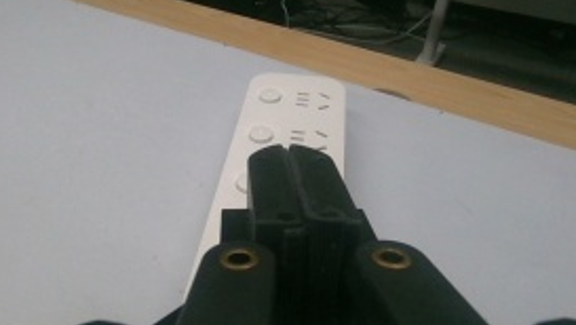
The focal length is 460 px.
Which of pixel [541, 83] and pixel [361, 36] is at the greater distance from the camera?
pixel [361, 36]
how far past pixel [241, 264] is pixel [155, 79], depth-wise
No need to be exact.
around 31 centimetres
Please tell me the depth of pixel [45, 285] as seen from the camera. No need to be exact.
around 23 centimetres
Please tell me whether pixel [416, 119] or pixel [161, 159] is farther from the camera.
pixel [416, 119]
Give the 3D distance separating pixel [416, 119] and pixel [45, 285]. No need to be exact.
around 28 centimetres
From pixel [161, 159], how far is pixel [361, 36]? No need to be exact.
around 185 centimetres
